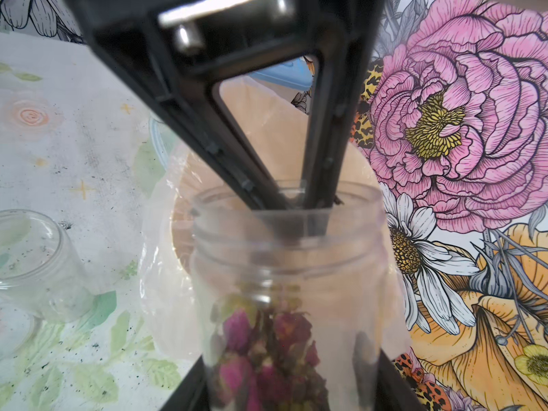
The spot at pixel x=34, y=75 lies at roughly 42.0 cm from the camera.
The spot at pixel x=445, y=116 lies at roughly 36.7 cm from the camera.
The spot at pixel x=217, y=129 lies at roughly 6.7 cm from the camera.
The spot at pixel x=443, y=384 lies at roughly 42.1 cm from the camera.
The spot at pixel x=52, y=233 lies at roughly 18.8 cm from the camera.
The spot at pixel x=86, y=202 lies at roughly 36.5 cm from the camera.
